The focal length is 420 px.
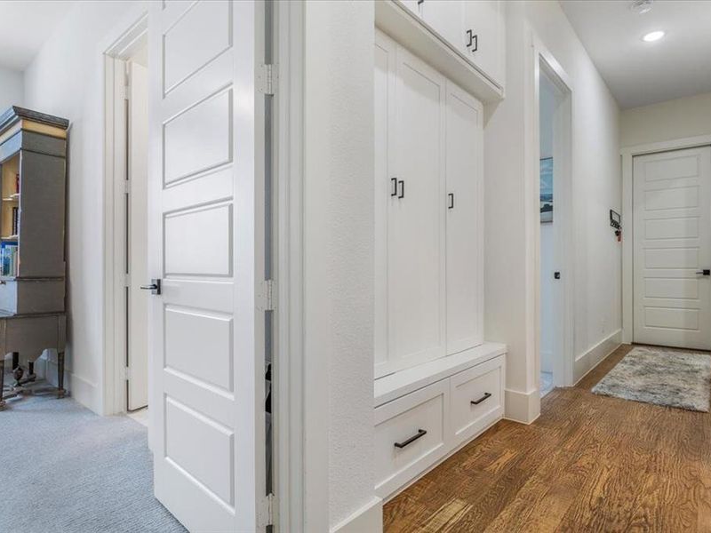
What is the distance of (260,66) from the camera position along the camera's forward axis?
1239mm

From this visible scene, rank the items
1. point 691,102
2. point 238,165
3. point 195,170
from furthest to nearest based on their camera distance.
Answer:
point 691,102
point 195,170
point 238,165

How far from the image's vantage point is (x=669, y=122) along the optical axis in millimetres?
4910

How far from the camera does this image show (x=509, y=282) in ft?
8.19

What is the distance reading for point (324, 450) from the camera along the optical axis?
1.25 meters

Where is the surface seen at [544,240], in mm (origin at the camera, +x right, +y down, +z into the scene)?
(1802, -250, 4030)

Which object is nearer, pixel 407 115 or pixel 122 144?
pixel 407 115

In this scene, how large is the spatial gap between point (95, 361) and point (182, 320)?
5.46 feet

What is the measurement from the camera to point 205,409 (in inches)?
56.0

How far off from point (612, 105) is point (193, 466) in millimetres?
5417

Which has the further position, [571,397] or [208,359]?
[571,397]

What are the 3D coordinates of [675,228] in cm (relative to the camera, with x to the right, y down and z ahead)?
(368, -44, 486)

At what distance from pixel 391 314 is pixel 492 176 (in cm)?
124

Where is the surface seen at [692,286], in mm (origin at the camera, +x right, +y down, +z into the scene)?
(3832, 227, 4793)

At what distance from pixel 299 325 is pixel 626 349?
15.9 feet

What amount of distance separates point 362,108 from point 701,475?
7.01 ft

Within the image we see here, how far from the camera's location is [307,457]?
1.20 meters

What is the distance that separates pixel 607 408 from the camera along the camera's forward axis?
2760 millimetres

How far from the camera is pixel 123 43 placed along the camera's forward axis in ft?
8.29

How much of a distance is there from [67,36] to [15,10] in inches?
13.2

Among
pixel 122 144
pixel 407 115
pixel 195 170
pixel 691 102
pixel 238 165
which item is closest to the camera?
pixel 238 165

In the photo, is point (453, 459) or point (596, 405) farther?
point (596, 405)

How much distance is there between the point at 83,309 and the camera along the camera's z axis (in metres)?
2.91
